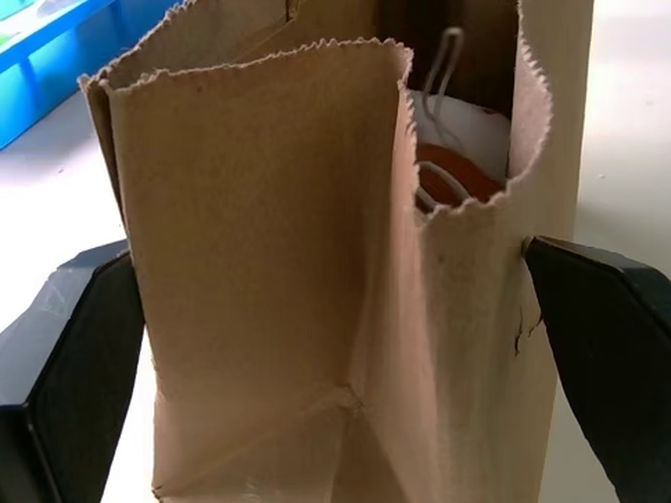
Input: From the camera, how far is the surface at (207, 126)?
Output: 8.1 centimetres.
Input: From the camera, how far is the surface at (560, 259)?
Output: 9.1 centimetres.
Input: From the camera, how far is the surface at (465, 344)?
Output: 8.1 centimetres.
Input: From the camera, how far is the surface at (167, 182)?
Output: 8.4 centimetres.
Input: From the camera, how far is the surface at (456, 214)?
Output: 7.0 centimetres.
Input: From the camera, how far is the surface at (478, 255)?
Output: 7.4 centimetres.
